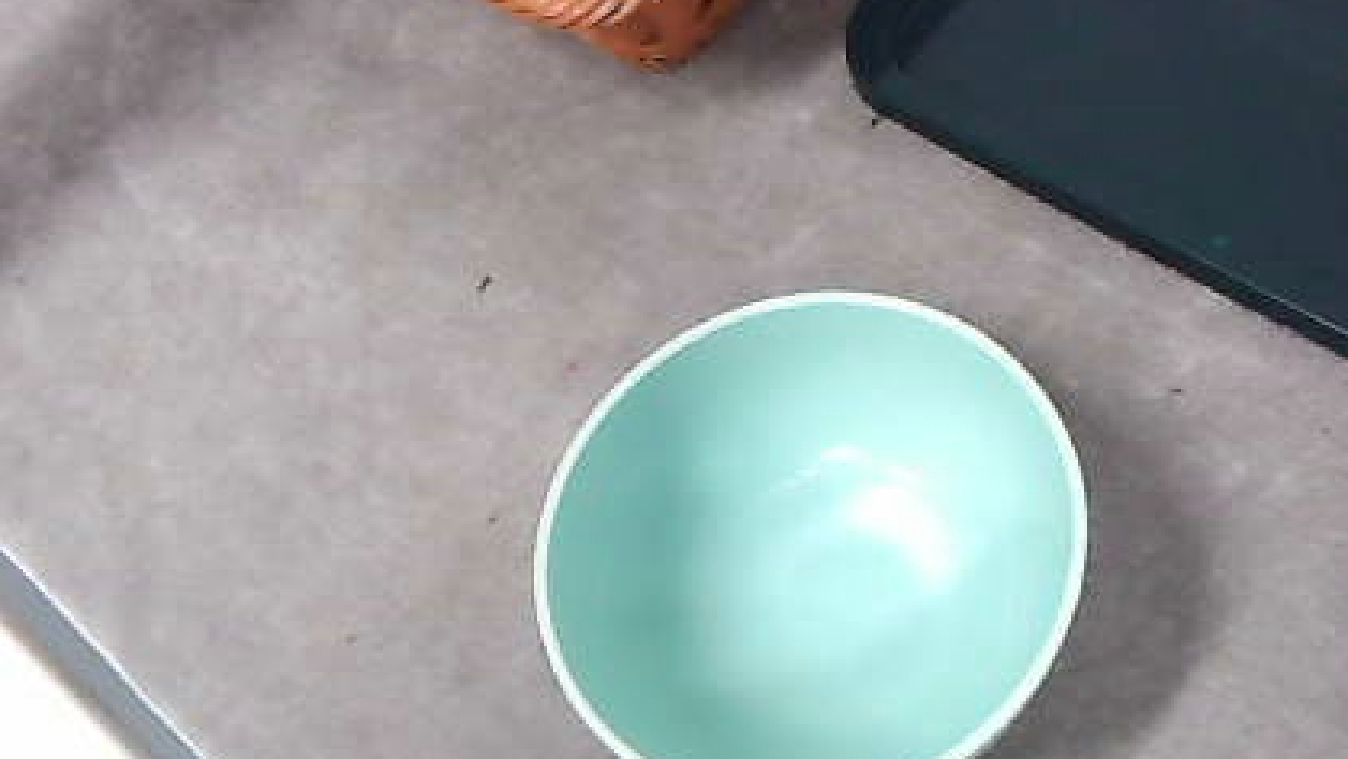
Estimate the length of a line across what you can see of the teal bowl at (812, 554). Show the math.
True size ≈ 12.2 cm
Edges: (535, 554), (1085, 554)
Apparent size = 1085 − 535 = 550 px
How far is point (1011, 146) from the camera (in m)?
0.387
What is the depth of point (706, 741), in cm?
32.9
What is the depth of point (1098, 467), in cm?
35.7
